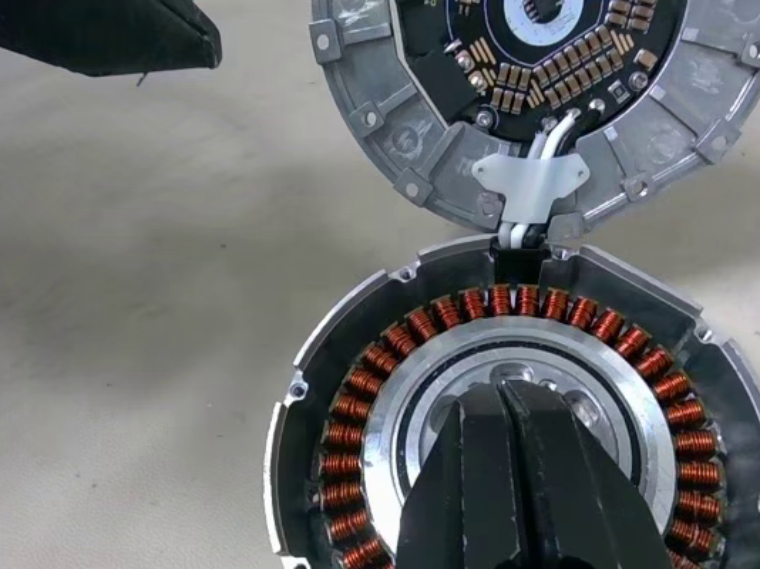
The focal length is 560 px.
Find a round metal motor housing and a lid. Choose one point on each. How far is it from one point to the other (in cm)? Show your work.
Round metal motor housing: pixel (608, 384), depth ≈ 12.2 cm
Lid: pixel (447, 88), depth ≈ 12.6 cm
Offset across the image ≈ 7.5 cm
Depth offset = 12.6 - 12.2 = 0.4 cm
Straight-line distance = √(offset across the image² + depth offset²) = √(7.5² + 0.4²) = 7.5 cm
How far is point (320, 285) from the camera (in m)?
0.172
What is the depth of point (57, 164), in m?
0.205
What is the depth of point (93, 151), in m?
0.207
